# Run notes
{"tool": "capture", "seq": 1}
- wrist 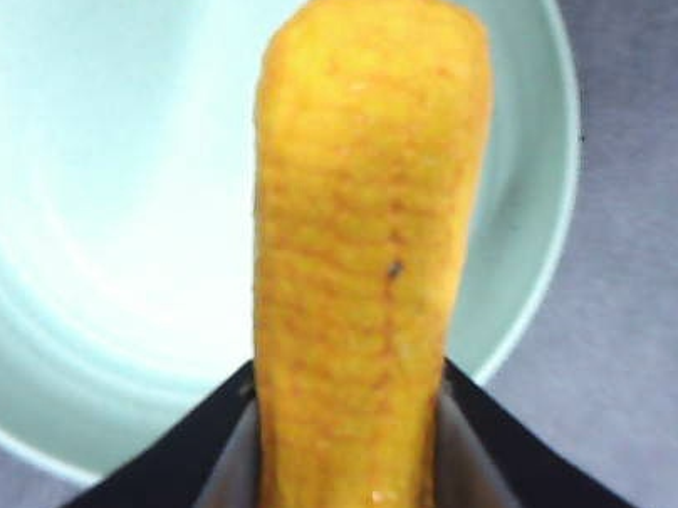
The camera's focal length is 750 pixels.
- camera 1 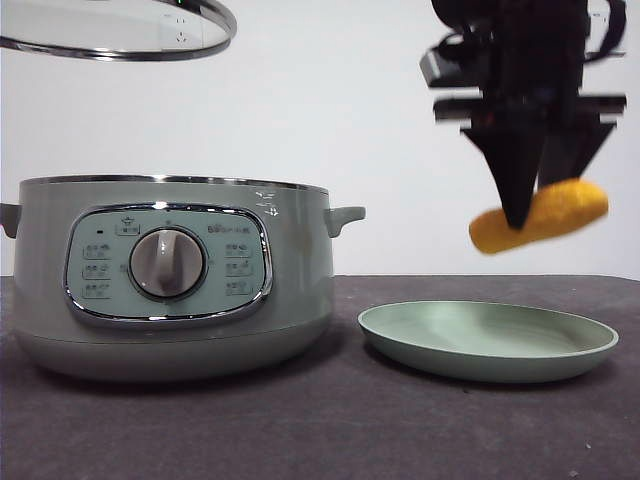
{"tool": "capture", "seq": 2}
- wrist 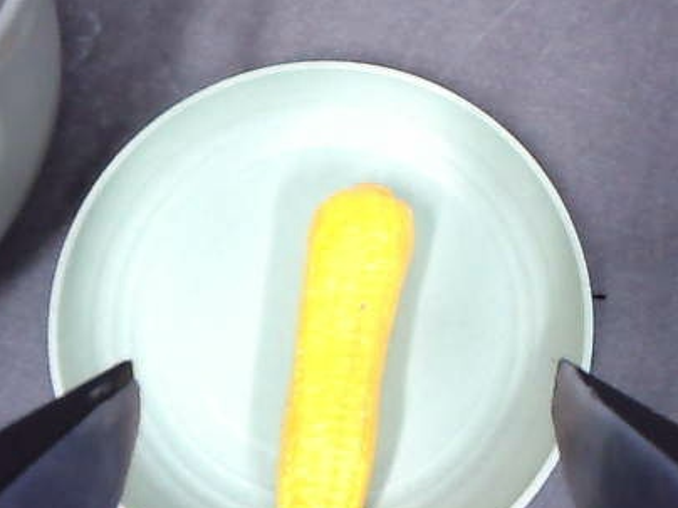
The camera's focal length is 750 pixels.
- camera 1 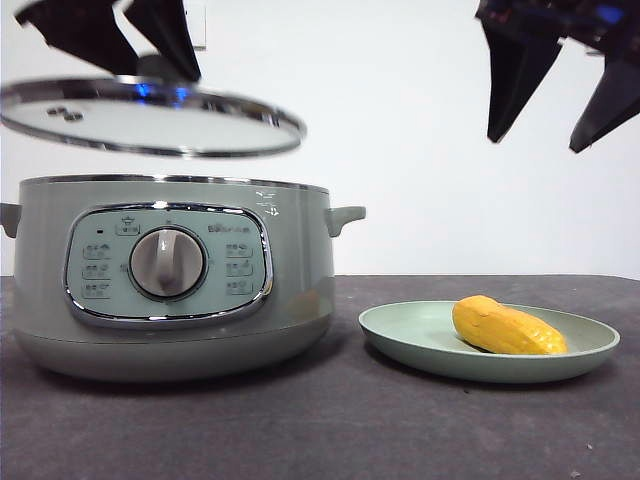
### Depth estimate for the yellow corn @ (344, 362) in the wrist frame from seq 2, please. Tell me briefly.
261 mm or so.

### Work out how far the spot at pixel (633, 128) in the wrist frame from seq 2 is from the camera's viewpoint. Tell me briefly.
The spot at pixel (633, 128) in the wrist frame from seq 2 sits about 319 mm away.

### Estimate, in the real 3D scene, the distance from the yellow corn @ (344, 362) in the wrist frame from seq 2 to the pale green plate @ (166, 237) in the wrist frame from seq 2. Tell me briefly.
I'd say 98 mm.

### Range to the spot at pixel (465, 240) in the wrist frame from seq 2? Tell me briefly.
I'd estimate 305 mm.

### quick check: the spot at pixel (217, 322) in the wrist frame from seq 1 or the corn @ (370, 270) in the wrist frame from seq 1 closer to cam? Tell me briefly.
Pretty sure it's the corn @ (370, 270) in the wrist frame from seq 1.

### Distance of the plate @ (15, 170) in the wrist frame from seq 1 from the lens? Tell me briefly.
It's about 221 mm away.

